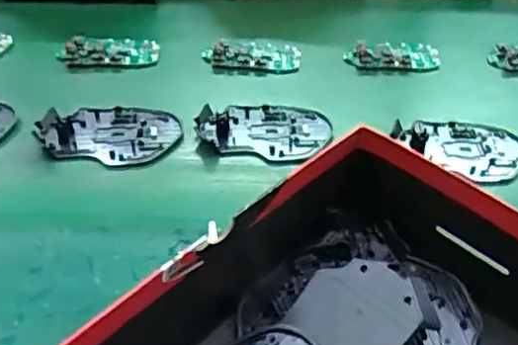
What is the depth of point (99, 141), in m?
0.491
